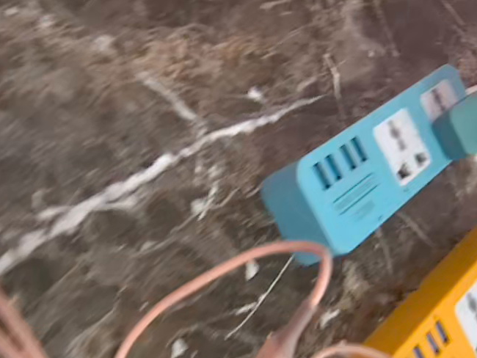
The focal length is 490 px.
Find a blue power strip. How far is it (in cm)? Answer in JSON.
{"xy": [346, 187], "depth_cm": 24.7}
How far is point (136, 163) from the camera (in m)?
0.225
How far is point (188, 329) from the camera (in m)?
0.222
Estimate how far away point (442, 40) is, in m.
0.371
